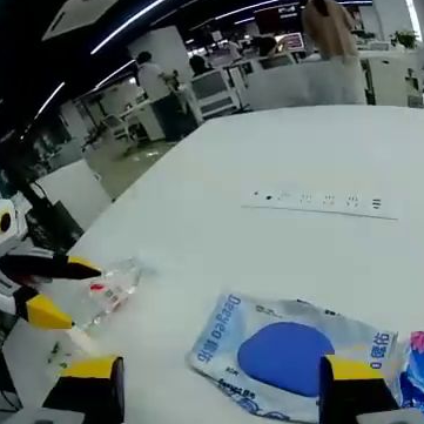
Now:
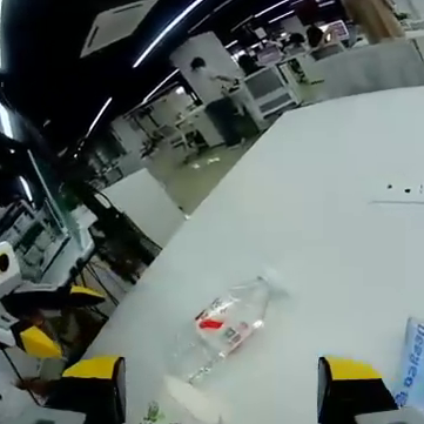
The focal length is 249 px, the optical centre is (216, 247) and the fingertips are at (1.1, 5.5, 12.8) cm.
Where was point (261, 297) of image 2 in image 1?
[134, 272]
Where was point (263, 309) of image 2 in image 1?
[136, 280]
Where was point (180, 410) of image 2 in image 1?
[76, 348]
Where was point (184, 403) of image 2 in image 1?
[79, 344]
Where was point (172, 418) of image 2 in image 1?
[69, 353]
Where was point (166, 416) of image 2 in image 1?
[65, 351]
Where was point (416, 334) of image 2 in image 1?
[226, 301]
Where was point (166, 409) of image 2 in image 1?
[65, 346]
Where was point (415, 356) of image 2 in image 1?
[223, 316]
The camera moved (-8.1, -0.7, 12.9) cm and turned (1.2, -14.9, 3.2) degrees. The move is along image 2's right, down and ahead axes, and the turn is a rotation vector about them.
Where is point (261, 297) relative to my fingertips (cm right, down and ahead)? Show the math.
In image 1: (134, 272)
Lens distortion: too large to triangulate
Depth ≈ 28.5 cm
Right of the camera ≈ 5.2 cm
Down from the camera ≈ 5.9 cm
Offset = (right, down, depth) - fingertips = (5.2, 5.9, 28.5) - (1.1, 5.5, 12.8) = (4.1, 0.4, 15.7) cm
Between the fingers? no
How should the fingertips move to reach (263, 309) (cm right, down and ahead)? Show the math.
In image 1: (136, 280)
Lens distortion: too large to triangulate
Depth ≈ 28.6 cm
Right of the camera ≈ 5.6 cm
Down from the camera ≈ 7.3 cm
Offset = (right, down, depth) - fingertips = (5.6, 7.3, 28.6) - (1.1, 5.5, 12.8) = (4.5, 1.8, 15.8) cm
Between the fingers? no
